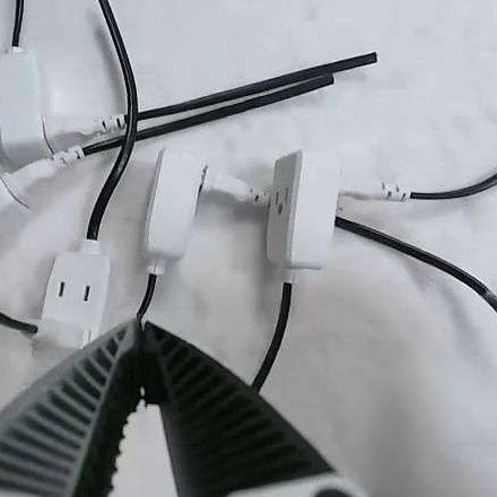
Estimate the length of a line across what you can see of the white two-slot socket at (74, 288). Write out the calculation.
Physical span ~ 2.7 cm
Opposite edges: (49, 282), (106, 296)
Span in pixels = sqrt((106 - 49)**2 + (296 - 282)**2) = 59 px
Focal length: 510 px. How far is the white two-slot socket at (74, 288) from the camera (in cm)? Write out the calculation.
Depth = focal length * physical span / span in pixels = 510 * 2.7 / 59 = 23.3 cm
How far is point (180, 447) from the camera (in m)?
0.09
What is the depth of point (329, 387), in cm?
23.2
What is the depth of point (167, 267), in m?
0.25
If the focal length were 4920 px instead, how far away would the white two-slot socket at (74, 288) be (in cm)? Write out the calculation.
Depth = focal length * physical span / span in pixels = 4920 * 2.7 / 59 = 225.2 cm
